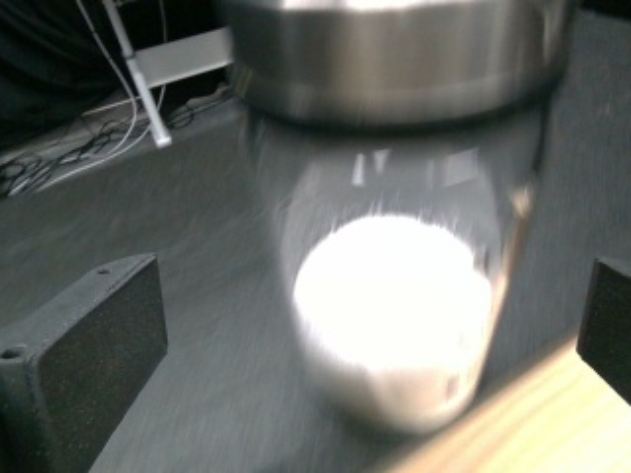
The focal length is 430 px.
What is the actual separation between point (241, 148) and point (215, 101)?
1.52 metres

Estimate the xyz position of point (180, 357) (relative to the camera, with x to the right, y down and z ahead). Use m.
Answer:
(-0.115, 0.103, 0.368)

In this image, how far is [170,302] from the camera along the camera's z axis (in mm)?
415

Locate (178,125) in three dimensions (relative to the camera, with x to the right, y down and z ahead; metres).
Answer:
(-0.594, -0.485, 1.882)

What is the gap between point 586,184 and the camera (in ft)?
1.54

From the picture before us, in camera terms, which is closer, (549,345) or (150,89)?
(549,345)

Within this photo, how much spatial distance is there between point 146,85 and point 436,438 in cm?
169.8

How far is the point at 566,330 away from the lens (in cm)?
34.2

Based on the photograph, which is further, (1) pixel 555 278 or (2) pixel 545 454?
(1) pixel 555 278

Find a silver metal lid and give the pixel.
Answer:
[397, 46]

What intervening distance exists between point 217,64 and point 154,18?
281 millimetres

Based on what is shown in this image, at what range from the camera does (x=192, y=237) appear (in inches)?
18.86

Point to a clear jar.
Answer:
(397, 304)

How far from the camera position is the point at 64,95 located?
69.07 inches

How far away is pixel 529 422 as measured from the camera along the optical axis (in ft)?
0.96

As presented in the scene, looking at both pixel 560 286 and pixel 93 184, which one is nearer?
pixel 560 286

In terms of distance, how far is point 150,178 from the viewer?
578mm

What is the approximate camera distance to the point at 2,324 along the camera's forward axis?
0.42 metres

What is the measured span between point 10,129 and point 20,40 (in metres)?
0.38
